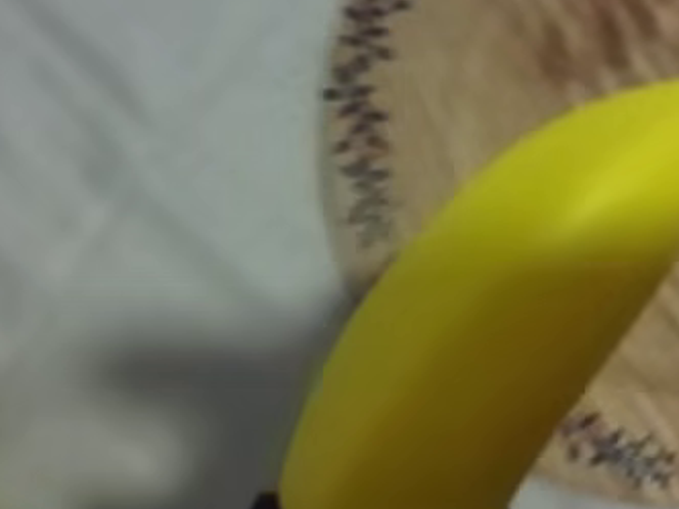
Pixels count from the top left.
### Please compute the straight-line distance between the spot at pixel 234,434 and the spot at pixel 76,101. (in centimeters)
18.5 centimeters

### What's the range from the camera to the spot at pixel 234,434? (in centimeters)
37.5 centimeters

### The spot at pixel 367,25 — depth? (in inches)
13.5 inches

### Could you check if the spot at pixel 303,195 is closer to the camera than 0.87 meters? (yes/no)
yes

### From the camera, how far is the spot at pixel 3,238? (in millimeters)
398 millimeters

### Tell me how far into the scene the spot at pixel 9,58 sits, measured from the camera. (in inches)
15.4 inches

